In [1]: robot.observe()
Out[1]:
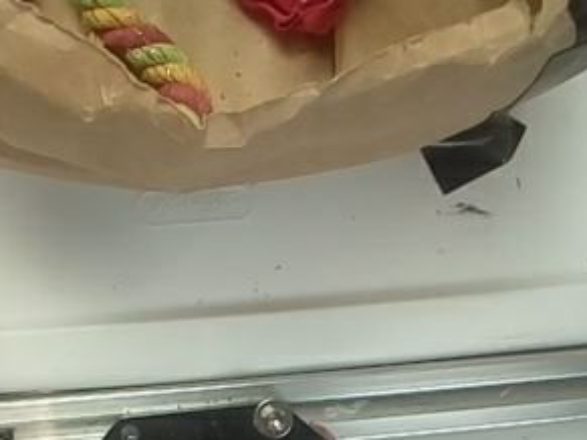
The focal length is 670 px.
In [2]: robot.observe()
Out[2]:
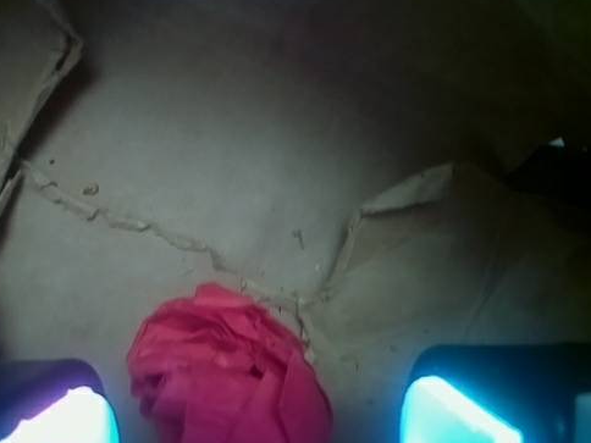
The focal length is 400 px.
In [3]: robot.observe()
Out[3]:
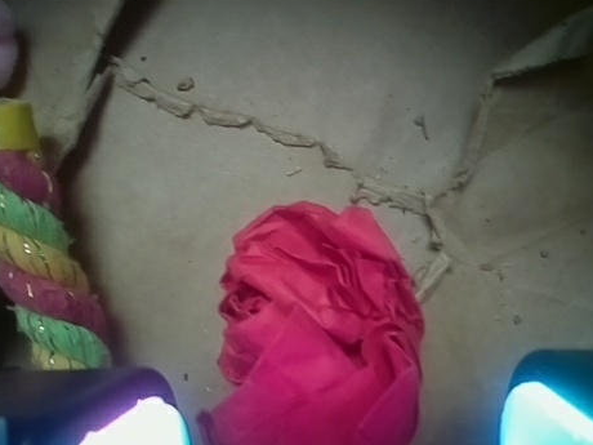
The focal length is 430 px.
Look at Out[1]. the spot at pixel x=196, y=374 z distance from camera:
0.260 m.
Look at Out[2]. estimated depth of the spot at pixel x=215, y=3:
0.127 m.
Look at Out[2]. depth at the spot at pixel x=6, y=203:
0.111 m.
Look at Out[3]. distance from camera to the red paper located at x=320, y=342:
0.078 m.
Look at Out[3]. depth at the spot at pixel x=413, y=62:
0.123 m.
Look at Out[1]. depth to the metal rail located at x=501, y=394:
0.286 m.
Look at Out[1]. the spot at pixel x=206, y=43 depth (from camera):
0.271 m.
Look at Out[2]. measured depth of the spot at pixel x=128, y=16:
0.126 m.
